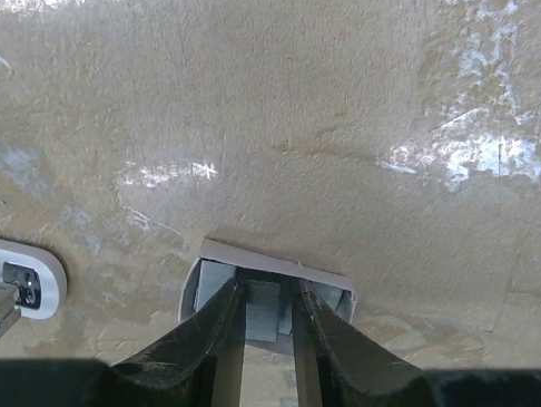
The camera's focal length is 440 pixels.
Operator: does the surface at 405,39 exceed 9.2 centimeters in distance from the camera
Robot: Yes
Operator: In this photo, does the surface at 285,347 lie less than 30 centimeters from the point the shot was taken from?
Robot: Yes
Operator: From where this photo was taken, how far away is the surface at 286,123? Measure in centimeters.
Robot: 13.9
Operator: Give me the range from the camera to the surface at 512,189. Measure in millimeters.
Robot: 139
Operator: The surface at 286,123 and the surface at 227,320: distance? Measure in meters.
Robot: 0.066
